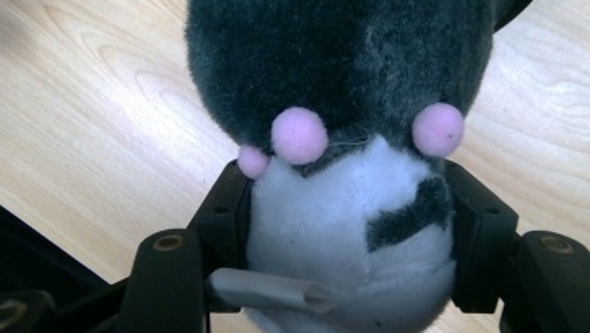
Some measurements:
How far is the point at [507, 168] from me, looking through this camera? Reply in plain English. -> About 0.217 meters from the camera.
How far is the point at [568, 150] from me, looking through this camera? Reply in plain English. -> About 0.212 meters from the camera.
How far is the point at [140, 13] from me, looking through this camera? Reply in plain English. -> About 0.236 meters from the camera.
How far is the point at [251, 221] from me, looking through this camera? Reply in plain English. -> About 0.083 meters from the camera.
